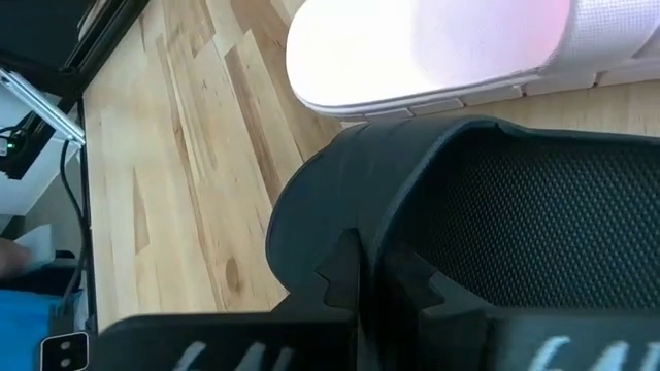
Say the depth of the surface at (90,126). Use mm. 533
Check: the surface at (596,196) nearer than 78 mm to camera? no
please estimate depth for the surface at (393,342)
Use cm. 7.6
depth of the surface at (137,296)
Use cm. 37.2
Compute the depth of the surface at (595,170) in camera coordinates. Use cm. 11.5
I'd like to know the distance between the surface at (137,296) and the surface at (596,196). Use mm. 423
